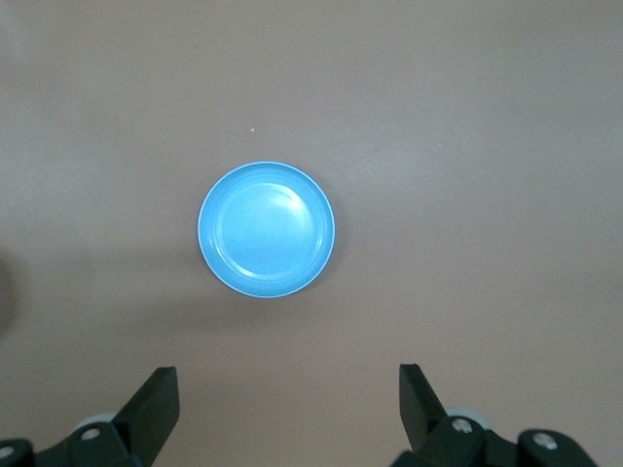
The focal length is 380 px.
**Tell me the distance from the camera to the spot at x=414, y=435. Give it in inches. Number only.**
5.0

**Can you tell how far the spot at x=335, y=446 is from the camera in inches? Number only.**
23.5

**Give me the depth of the spot at x=190, y=74. Give it in inches. Number only.**
21.3

